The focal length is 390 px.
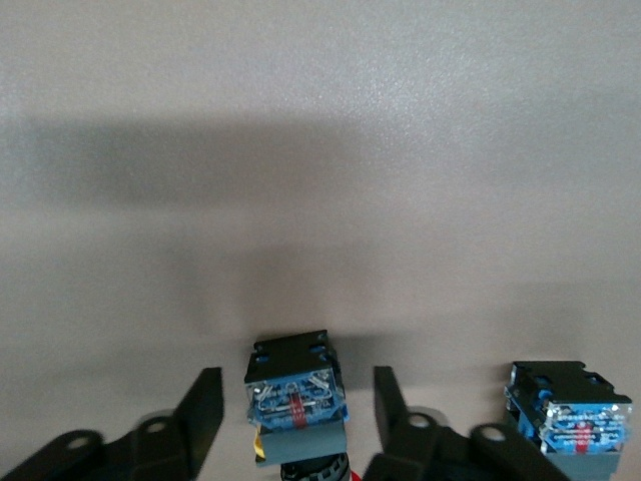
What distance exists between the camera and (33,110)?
0.13 meters

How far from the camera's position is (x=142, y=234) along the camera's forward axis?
0.15m

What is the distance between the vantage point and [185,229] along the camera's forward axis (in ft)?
0.48

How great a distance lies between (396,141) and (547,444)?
13.0 centimetres

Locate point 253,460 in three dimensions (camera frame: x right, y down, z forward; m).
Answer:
(-0.032, 0.101, 0.178)

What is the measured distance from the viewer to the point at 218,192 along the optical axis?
143 mm

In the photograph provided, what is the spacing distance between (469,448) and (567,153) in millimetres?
110

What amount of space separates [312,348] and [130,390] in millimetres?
82

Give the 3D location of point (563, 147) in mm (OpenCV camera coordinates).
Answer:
(90, -35, 143)

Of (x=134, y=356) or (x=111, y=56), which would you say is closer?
(x=111, y=56)

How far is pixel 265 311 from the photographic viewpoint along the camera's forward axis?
0.16 meters

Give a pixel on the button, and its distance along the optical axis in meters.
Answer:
[295,401], 0.141 meters

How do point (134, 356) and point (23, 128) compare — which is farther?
point (134, 356)

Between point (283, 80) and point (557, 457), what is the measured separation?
0.18m

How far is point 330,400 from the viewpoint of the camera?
0.14 meters

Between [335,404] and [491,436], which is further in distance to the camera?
[335,404]

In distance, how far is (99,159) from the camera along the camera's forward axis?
13.7 centimetres

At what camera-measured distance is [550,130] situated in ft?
0.46
